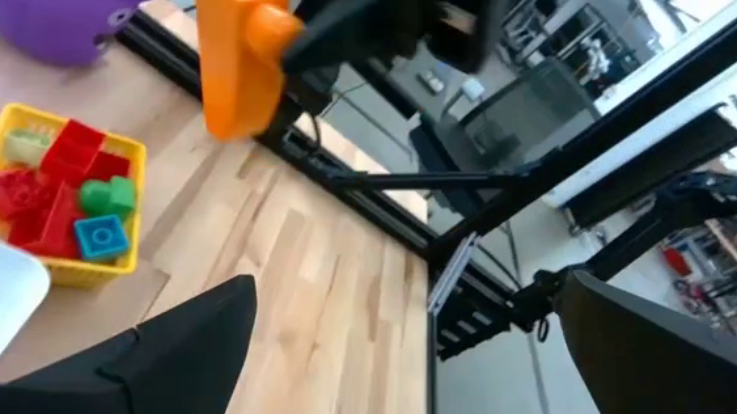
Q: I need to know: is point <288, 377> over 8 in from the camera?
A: Yes
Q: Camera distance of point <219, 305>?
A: ~3.4 in
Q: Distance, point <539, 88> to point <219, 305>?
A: ~87.4 in
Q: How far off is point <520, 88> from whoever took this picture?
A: ~83.3 in
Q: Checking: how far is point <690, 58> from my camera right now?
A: ~20.5 in
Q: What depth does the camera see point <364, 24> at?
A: ~8.2 in
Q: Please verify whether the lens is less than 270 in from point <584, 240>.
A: Yes
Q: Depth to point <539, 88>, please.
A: ~80.6 in
